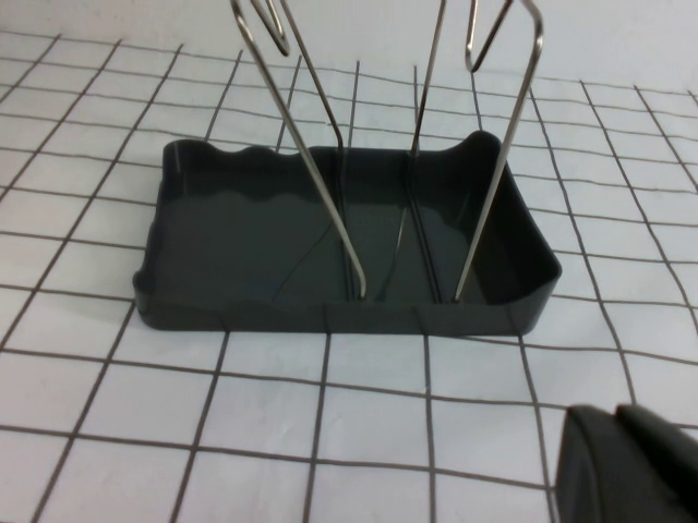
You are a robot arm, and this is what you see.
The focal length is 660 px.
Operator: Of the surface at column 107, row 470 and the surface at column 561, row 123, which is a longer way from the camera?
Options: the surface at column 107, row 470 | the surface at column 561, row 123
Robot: the surface at column 561, row 123
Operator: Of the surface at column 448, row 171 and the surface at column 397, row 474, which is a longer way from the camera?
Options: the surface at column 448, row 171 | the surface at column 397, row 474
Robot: the surface at column 448, row 171
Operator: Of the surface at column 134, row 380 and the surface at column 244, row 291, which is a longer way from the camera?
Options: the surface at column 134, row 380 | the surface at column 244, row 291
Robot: the surface at column 244, row 291
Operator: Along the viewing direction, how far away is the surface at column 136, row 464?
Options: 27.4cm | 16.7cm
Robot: 27.4cm
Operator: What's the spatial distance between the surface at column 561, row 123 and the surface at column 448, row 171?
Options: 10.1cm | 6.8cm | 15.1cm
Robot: 15.1cm
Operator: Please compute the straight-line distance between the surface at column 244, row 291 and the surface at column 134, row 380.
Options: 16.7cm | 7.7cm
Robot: 7.7cm
